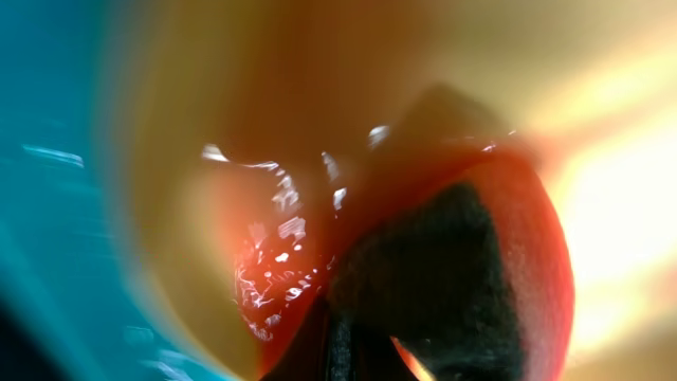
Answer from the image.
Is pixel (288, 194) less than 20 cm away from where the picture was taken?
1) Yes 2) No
1
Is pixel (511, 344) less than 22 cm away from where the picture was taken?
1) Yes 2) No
1
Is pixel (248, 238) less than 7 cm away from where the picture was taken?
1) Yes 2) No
2
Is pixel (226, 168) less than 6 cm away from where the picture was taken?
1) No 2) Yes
1
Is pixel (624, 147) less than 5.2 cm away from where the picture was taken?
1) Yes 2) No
2
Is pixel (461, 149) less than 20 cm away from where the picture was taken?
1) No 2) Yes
2
